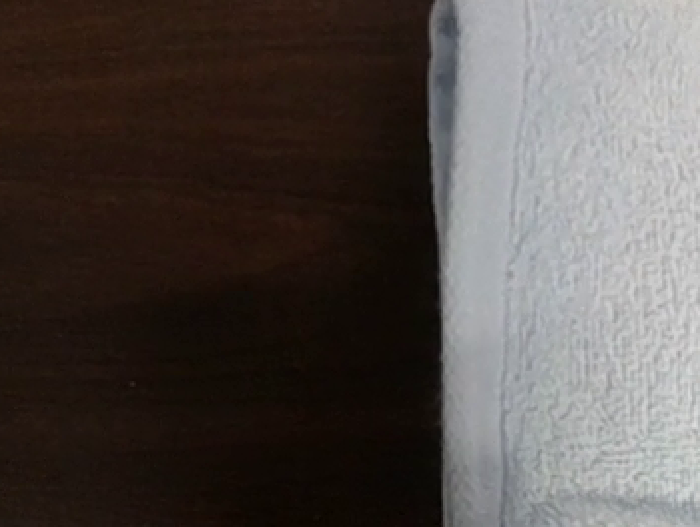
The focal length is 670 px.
[request] Next, the distance between the spot at pixel <176, 414> and the spot at pixel <306, 136>. Answer in cm.
[reply] 6.0 cm.
[request] Which is nearer to the camera, would you say: the spot at pixel <451, 228> or the spot at pixel <72, 296>?
[reply] The spot at pixel <451, 228>.
[request] Give the depth of the spot at pixel <306, 136> relative to the camera. Answer in cm.
[reply] 13.2 cm.
[request] I want to know how far the spot at pixel <176, 414> is from the camera. Answer in cm.
[reply] 12.3 cm.
[request] Tell me how far into the scene the spot at pixel <246, 262> sits, measured from the camera. Answer in cm.
[reply] 12.8 cm.
